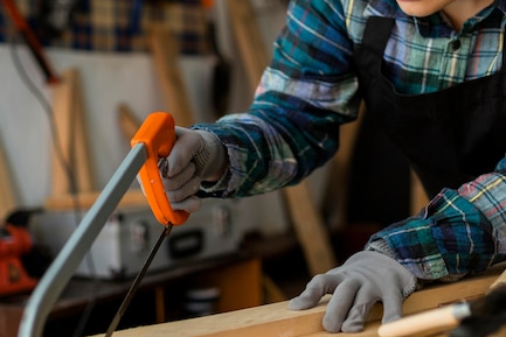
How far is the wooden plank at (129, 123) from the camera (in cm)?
311.7
